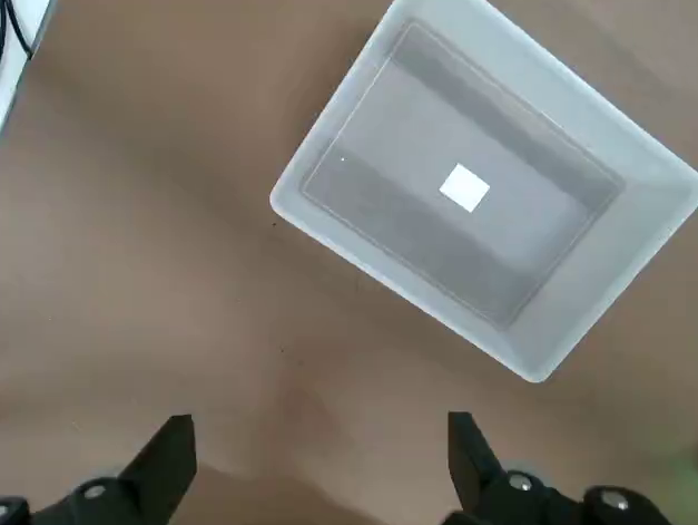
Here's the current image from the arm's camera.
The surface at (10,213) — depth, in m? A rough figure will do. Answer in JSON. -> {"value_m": 0.49}
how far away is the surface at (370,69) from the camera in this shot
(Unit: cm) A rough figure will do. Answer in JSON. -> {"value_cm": 44}
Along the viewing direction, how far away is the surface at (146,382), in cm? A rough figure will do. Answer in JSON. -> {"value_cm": 54}
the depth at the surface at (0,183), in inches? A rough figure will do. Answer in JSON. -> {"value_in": 19}
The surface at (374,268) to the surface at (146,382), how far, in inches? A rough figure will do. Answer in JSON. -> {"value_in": 13}
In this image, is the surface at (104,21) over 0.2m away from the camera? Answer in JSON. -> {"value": true}
